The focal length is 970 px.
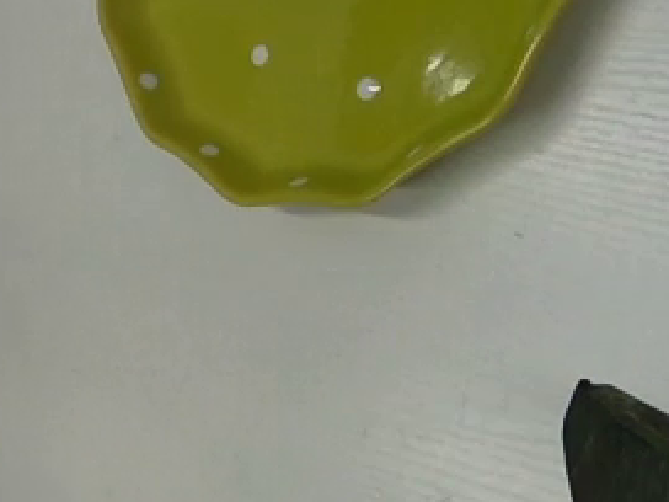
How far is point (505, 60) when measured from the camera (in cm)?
28.6

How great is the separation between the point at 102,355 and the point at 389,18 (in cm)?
18.4

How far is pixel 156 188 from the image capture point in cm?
37.7

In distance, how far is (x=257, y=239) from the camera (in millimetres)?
349

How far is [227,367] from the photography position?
1.173 feet

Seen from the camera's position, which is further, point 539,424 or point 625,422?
point 539,424

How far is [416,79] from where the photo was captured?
30.4cm

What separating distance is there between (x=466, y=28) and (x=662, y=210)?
0.258ft

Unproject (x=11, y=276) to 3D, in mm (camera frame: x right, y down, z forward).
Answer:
(-146, 12, 427)

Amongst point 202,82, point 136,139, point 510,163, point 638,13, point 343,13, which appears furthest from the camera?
point 136,139

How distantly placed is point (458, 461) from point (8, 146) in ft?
0.815

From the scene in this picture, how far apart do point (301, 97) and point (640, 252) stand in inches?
4.80

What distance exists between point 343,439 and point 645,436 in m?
0.218

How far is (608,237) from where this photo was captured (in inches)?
10.97

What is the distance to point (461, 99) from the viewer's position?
0.295m

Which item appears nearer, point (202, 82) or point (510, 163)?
point (510, 163)

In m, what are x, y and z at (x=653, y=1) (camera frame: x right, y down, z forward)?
(0.087, -0.068, 0.271)

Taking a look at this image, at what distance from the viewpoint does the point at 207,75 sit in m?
0.351

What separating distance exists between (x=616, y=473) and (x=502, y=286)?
0.559 feet

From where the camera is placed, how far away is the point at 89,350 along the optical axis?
1.310ft

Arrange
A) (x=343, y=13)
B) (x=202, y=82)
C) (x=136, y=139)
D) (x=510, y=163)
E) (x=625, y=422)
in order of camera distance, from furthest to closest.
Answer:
(x=136, y=139) > (x=202, y=82) > (x=343, y=13) > (x=510, y=163) > (x=625, y=422)

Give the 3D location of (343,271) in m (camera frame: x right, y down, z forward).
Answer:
(0.003, 0.007, 0.328)

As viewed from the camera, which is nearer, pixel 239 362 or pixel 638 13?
pixel 638 13
